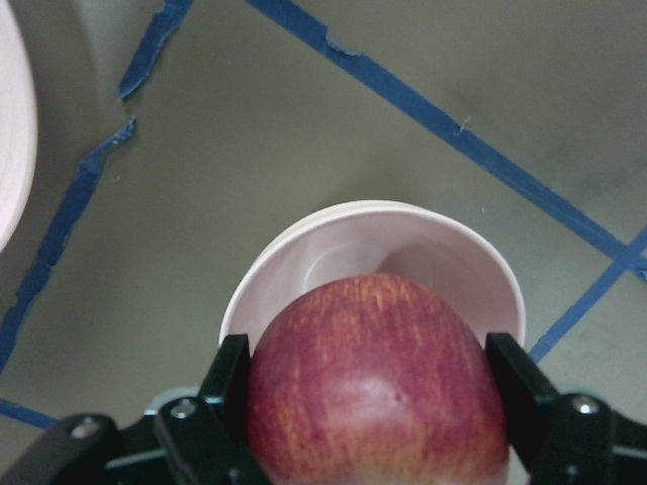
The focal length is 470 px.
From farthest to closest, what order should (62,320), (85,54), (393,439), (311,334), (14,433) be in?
(14,433)
(62,320)
(85,54)
(311,334)
(393,439)

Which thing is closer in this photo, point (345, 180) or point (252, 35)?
point (252, 35)

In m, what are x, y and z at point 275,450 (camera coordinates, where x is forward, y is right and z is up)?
(0.119, -0.014, -0.053)

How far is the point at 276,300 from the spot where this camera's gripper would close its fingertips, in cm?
8.1

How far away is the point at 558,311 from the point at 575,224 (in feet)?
0.16

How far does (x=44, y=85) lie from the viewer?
0.19 meters

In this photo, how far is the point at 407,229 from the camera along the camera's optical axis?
225mm

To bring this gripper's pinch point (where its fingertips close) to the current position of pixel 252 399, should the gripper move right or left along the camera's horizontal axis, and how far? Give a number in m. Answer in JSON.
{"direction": "left", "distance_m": 0.033}

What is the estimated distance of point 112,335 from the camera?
23.6 cm

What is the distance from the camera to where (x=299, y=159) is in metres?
0.21

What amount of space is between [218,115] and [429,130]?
0.303ft

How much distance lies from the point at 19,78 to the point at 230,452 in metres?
0.16

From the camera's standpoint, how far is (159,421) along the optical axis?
0.10m

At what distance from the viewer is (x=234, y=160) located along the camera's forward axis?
209mm

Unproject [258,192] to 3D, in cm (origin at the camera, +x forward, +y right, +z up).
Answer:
(21.6, -3.3, 2.2)

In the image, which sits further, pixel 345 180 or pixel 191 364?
pixel 191 364

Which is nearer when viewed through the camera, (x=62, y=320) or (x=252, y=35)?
(x=252, y=35)

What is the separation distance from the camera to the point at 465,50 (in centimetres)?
20.1

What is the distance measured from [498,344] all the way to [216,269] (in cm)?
13.8

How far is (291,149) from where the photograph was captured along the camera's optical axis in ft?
0.69

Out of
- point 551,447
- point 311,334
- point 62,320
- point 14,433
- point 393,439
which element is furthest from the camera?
point 14,433

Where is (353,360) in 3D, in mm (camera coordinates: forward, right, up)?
(124, 6, -31)

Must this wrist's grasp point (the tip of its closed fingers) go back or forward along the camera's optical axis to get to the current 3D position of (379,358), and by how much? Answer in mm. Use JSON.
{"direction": "back", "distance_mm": 35}

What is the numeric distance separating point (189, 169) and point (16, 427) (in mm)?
175

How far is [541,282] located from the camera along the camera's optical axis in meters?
0.25

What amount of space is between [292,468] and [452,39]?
0.570ft

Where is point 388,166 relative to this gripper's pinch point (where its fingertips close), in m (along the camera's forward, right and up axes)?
(0.057, 0.015, 0.073)
